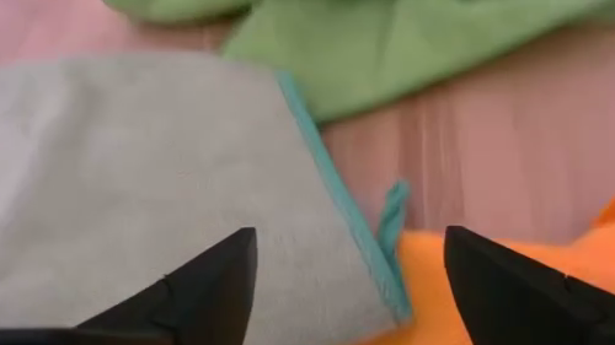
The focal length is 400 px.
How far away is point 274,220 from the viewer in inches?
5.94

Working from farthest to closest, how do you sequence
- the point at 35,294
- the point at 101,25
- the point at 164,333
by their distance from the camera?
the point at 101,25, the point at 35,294, the point at 164,333

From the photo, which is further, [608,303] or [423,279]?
[423,279]

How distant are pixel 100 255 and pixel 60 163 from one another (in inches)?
2.24

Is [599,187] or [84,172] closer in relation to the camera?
[599,187]

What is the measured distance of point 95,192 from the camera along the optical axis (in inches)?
6.88

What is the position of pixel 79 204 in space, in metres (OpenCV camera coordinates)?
(-0.098, 0.014, 0.173)

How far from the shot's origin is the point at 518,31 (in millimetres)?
160

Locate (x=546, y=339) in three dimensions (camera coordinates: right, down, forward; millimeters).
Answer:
(40, 28, 64)

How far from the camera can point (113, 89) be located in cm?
20.0

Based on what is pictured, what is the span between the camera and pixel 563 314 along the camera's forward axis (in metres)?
0.06

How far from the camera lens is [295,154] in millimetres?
167

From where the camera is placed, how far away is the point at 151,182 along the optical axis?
173 mm

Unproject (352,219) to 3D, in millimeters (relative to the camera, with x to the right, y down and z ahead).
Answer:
(16, 17, 142)

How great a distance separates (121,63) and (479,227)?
186 millimetres

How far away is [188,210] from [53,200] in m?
0.07

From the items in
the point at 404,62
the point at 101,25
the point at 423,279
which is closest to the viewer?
the point at 423,279

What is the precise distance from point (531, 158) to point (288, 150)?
95mm

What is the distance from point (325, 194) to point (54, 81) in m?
0.16

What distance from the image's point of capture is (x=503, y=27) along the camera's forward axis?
0.533 ft

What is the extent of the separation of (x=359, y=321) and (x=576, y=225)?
0.08 meters

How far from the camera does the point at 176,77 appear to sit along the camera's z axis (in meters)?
0.20

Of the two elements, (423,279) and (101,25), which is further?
(101,25)
